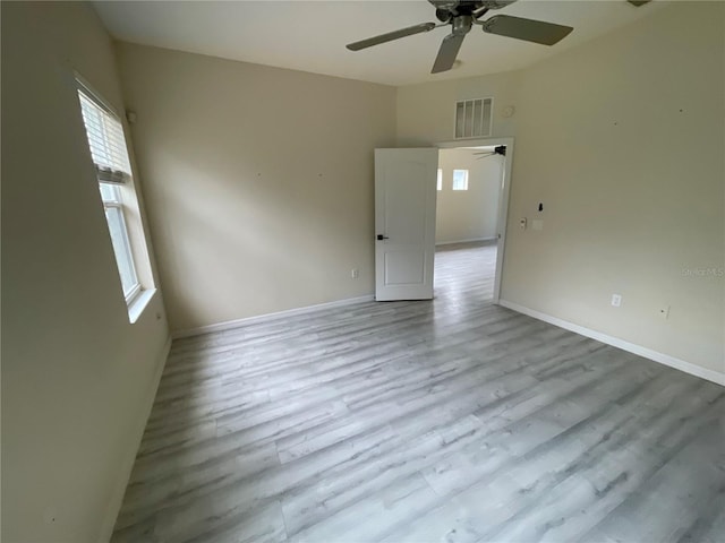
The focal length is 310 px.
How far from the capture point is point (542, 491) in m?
1.54

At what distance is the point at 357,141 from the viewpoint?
3.80m

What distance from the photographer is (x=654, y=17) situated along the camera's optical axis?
7.70 feet

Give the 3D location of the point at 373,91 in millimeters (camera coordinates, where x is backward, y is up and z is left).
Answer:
(-3764, 2185, -130)

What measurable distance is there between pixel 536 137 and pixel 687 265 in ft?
5.86

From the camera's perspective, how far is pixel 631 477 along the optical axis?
1603mm

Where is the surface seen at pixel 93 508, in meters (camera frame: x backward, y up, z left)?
(-1.32, -1.01, 1.14)

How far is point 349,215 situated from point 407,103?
159cm

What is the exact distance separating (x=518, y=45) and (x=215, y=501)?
13.1ft

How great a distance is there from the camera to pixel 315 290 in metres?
3.95

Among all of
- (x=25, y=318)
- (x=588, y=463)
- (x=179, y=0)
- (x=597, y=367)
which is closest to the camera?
(x=25, y=318)

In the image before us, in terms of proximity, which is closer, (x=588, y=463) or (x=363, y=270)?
(x=588, y=463)

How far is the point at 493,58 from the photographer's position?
3.05 m

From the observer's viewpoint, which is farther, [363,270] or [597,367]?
[363,270]

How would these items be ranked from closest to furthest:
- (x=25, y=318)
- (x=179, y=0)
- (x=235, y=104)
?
(x=25, y=318), (x=179, y=0), (x=235, y=104)

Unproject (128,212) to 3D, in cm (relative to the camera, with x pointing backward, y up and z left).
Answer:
(-265, 51, 199)

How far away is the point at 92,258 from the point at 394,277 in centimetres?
320

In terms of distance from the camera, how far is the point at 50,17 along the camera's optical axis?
1487 mm

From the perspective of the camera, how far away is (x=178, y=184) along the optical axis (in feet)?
9.83

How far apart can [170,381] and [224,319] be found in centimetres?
101

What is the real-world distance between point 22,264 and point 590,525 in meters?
2.49

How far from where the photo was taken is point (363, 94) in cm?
371
